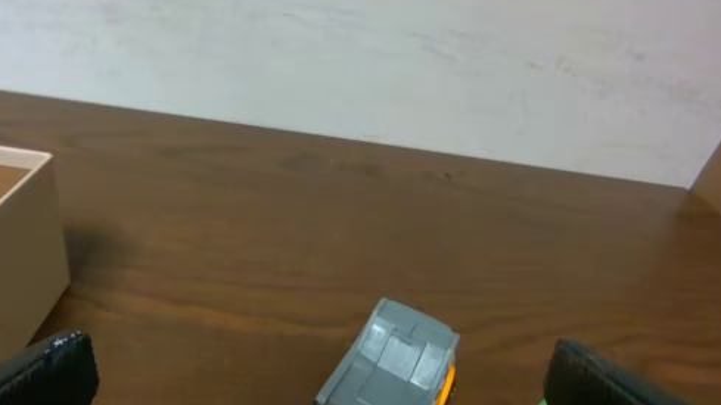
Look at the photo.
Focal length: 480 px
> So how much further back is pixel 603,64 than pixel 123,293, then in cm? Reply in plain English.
Relative to the camera, pixel 603,64 is deeper than pixel 123,293 by 27.1 centimetres.
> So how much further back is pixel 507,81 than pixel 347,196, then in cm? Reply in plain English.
Relative to the camera, pixel 507,81 is deeper than pixel 347,196 by 9.7 centimetres.
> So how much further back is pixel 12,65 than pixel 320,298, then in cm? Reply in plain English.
Relative to the camera, pixel 12,65 is deeper than pixel 320,298 by 16.5 centimetres.
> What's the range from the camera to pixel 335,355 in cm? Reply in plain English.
The scene depth at pixel 335,355 is 31.6 centimetres.
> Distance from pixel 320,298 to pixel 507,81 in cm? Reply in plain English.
distance from pixel 507,81 to pixel 320,298 is roughly 38.0 centimetres
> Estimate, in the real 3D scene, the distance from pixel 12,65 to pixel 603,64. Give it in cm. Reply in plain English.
A straight line from pixel 12,65 to pixel 603,64 would be 70.2 centimetres long.
